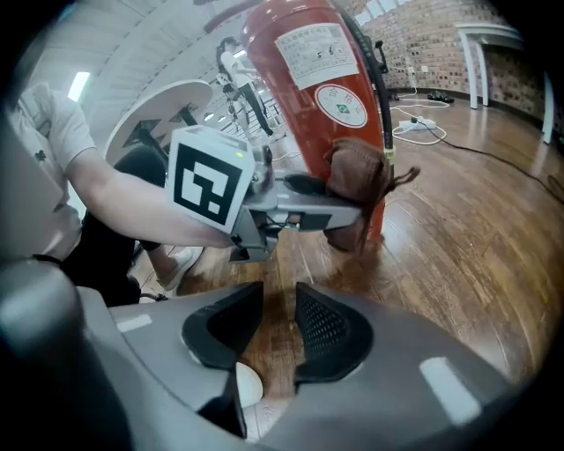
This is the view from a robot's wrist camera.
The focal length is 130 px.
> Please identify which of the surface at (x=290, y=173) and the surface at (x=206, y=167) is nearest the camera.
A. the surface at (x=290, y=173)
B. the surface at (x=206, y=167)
B.
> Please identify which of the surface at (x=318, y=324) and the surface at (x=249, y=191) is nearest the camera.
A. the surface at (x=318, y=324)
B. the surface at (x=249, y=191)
A.
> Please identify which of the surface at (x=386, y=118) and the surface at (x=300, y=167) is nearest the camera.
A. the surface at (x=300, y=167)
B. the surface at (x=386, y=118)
B.
